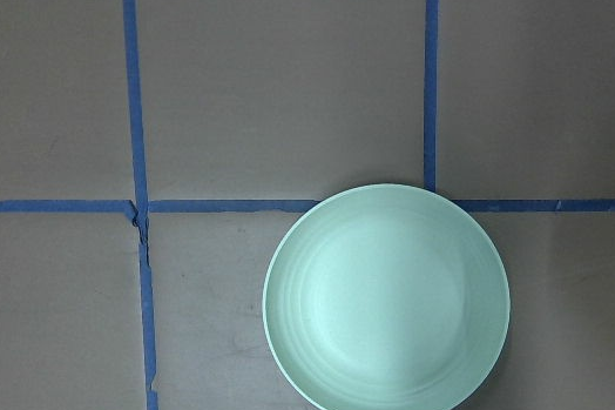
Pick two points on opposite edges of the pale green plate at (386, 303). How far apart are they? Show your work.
True span ~ 19.8 cm
Edges: (263, 306), (508, 306)
Apparent span = 508 - 263 = 245 px
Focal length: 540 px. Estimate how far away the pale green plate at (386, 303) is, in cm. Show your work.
Distance = focal length * true span / apparent span = 540 * 19.8 / 245 = 43.6 cm
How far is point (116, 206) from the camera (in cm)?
45.5
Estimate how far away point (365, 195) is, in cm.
43.1
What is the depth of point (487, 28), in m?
0.435
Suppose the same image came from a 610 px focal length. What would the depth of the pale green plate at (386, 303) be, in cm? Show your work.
Distance = focal length * true span / apparent span = 610 * 19.8 / 245 = 49.3 cm
